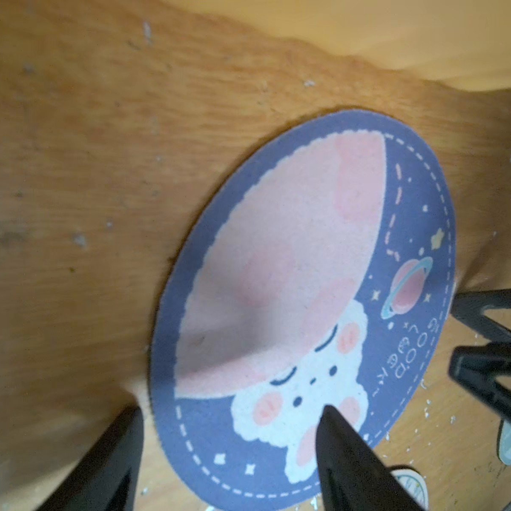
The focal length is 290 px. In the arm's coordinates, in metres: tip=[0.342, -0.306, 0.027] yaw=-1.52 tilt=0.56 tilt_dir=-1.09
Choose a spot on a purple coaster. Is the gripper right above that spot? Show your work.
Purple coaster: pixel (314, 288)
Where the gripper would land: (203, 397)
Error right in the image ≈ 0.049 m
Error up in the image ≈ 0.033 m
Image right, in the arm's axes = (cos(yaw), sin(yaw)) = (cos(-1.52), sin(-1.52)) = (0.051, -0.999)
Image up, in the arm's axes = (-sin(yaw), cos(yaw)) = (0.999, 0.051)
Move = error right × image right + error up × image up = 0.049 × (0.051, -0.999) + 0.033 × (0.999, 0.051) = (0.035, -0.047) m
New position = tip + move = (0.342, -0.306) + (0.035, -0.047) = (0.377, -0.353) m
Length of the move = √(0.035² + (-0.047)²) = 0.059 m
Lined up (within 0.02 m)? 0.059 ≥ 0.02, so no
